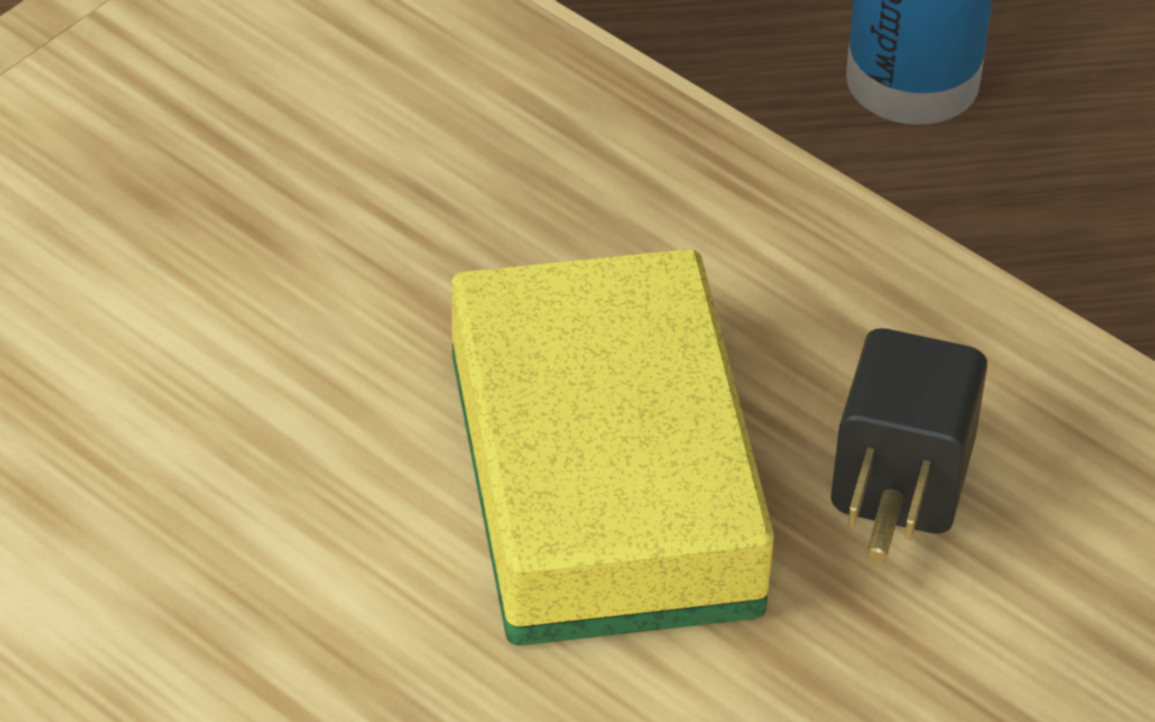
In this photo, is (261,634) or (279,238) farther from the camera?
(279,238)

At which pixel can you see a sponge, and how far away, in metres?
(608, 448), 0.799 metres

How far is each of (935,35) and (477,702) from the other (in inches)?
20.25

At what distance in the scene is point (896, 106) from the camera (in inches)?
50.06

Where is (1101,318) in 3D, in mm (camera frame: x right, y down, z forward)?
(175, -14, 1216)

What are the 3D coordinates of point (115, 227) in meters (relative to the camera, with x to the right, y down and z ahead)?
(-0.112, -0.032, 0.881)

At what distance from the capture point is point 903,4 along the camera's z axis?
1.237 m

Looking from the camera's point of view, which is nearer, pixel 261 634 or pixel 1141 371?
pixel 261 634

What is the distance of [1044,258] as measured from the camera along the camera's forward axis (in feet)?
4.047

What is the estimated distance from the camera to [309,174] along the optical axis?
2.935ft

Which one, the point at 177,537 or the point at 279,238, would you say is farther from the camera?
the point at 279,238

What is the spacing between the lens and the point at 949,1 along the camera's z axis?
4.049ft

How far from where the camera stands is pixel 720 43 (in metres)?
1.301

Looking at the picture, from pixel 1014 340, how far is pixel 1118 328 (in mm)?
358

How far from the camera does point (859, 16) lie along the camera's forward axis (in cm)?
125.9

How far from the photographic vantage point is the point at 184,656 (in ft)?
2.603

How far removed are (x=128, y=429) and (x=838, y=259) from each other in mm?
176

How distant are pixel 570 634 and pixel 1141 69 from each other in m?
0.565
